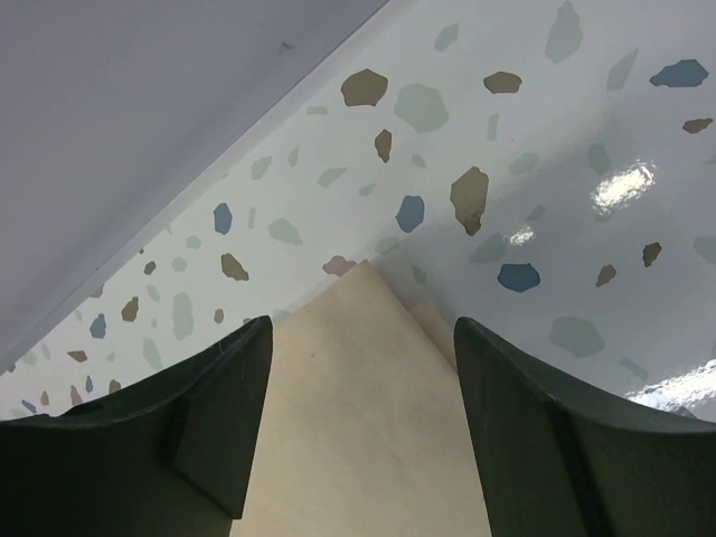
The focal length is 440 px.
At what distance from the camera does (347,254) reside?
0.665 feet

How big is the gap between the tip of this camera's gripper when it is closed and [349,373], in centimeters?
6.6

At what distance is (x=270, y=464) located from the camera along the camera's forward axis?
0.760 ft

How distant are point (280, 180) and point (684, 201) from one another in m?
0.165

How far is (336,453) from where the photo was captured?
216 millimetres

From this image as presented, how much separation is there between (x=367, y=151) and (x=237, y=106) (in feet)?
0.230

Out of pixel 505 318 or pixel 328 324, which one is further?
pixel 328 324

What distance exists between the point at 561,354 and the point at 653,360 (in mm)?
32

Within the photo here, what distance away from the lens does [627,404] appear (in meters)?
0.077

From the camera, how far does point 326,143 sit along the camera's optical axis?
0.657 feet

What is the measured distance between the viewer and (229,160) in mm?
222

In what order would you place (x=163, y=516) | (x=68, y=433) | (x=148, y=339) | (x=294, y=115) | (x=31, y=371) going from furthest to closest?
(x=31, y=371)
(x=148, y=339)
(x=294, y=115)
(x=163, y=516)
(x=68, y=433)

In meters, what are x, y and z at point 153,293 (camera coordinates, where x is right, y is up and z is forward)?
(-0.122, -0.010, 0.251)

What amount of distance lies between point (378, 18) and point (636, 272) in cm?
14.5

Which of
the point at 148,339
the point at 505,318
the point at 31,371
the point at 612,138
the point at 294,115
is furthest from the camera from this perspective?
the point at 31,371

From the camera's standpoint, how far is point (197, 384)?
0.291 feet

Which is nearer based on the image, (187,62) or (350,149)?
(187,62)

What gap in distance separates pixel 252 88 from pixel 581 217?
0.507 feet

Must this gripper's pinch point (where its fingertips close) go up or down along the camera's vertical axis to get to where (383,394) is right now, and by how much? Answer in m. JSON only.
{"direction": "down", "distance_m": 0.037}

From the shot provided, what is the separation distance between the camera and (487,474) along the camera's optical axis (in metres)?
0.111

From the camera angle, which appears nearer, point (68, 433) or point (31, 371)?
point (68, 433)

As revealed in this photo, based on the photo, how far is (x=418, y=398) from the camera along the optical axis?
196mm

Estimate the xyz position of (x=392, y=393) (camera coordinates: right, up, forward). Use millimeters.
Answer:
(11, -54, 201)

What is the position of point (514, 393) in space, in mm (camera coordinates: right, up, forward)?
(30, -24, 91)

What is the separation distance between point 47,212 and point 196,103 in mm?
92

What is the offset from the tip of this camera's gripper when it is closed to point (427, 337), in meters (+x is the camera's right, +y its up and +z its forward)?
(0.028, -0.009, 0.042)

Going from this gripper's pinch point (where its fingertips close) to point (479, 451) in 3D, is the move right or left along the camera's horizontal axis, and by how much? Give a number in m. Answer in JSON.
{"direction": "right", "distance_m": 0.032}
